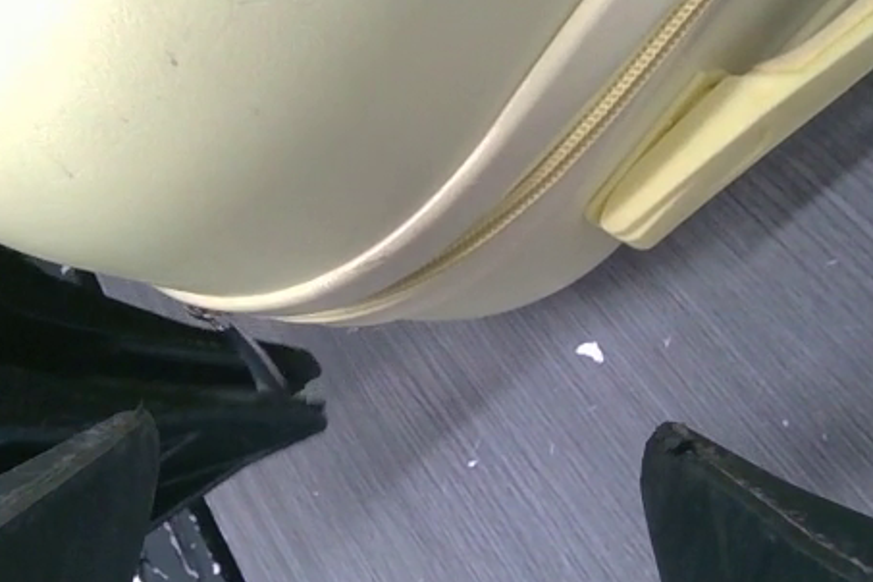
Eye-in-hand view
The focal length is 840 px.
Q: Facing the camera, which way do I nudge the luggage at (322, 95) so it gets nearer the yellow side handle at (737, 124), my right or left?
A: left
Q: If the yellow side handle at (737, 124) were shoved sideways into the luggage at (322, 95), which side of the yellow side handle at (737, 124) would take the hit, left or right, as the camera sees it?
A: left
